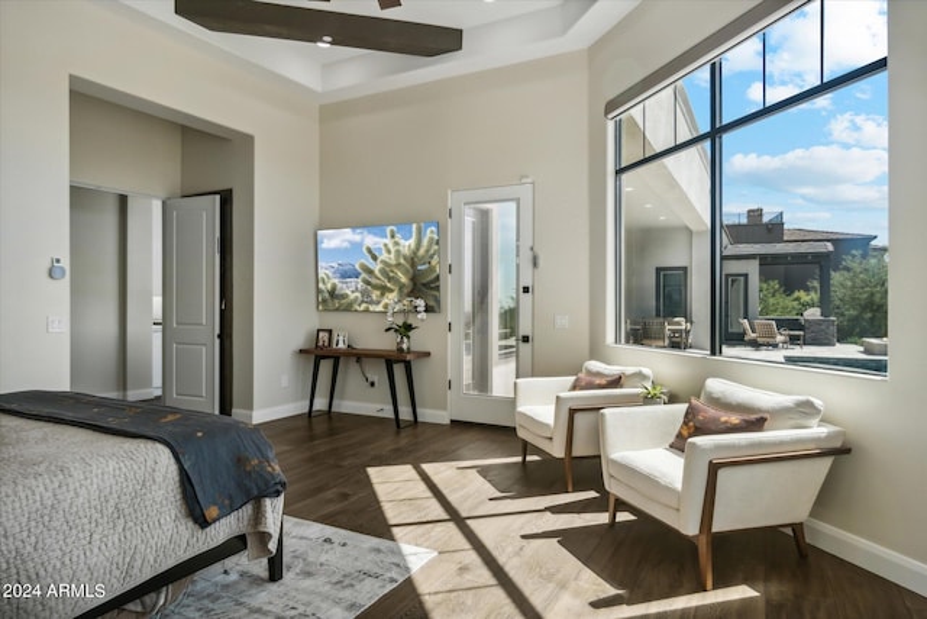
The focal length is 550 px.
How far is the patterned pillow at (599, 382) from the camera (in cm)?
391.8
